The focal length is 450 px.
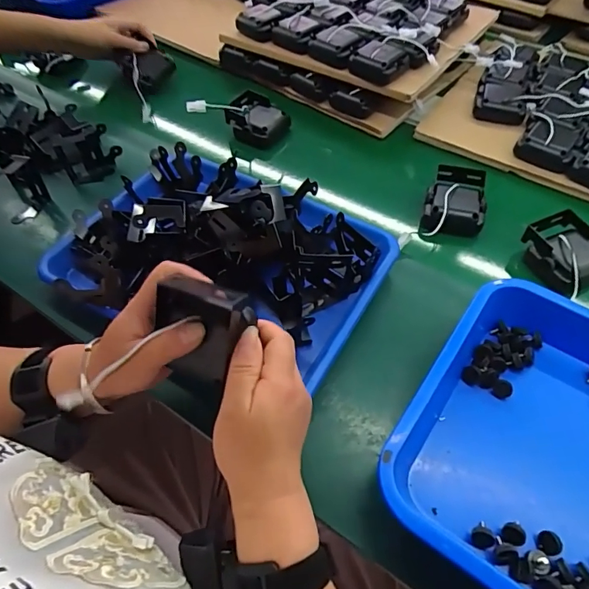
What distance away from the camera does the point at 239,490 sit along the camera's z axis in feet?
0.950

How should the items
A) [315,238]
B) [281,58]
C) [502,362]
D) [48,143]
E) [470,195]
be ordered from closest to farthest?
[502,362]
[315,238]
[470,195]
[48,143]
[281,58]

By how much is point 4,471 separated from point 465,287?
480 millimetres

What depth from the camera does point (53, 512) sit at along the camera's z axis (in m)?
0.292

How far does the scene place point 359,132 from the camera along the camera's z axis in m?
0.703

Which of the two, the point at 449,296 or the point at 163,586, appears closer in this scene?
the point at 163,586

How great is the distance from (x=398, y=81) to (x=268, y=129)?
0.200m

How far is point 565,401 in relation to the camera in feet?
1.374

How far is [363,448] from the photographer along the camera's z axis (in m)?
0.391

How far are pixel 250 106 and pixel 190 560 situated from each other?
2.024 ft

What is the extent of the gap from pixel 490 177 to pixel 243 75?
460 millimetres

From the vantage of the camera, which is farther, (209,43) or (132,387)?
(209,43)

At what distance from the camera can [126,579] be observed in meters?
0.266

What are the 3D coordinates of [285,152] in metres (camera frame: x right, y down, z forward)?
(-0.016, -0.243, 0.766)

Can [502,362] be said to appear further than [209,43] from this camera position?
No

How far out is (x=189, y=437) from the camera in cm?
61.3

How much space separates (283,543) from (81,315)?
12.17 inches

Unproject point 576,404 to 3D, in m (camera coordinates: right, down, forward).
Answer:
(0.263, 0.103, 0.416)

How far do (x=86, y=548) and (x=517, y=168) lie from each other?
63.3 centimetres

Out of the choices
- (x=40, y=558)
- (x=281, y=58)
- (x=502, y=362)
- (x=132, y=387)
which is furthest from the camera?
(x=281, y=58)

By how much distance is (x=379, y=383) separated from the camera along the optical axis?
452 millimetres

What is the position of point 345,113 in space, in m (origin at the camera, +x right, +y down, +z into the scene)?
(0.080, -0.283, 0.703)

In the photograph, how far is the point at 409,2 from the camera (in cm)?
76.3
